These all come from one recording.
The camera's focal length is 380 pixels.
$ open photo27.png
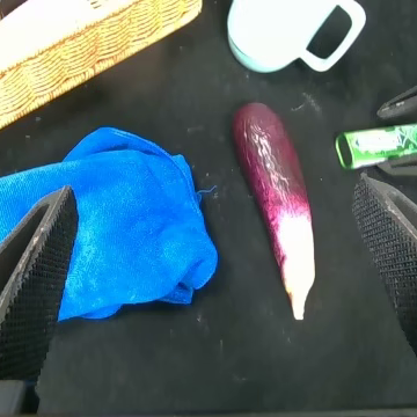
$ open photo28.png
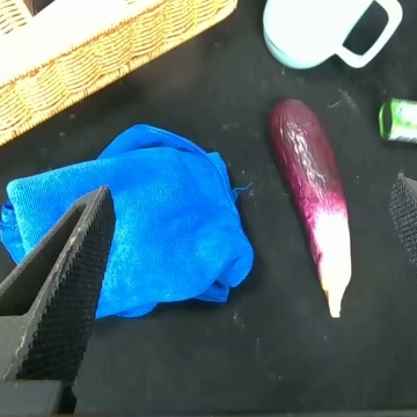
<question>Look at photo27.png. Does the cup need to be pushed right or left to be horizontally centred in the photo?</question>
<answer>Left.</answer>
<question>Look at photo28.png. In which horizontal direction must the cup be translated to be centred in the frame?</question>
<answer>Left.</answer>
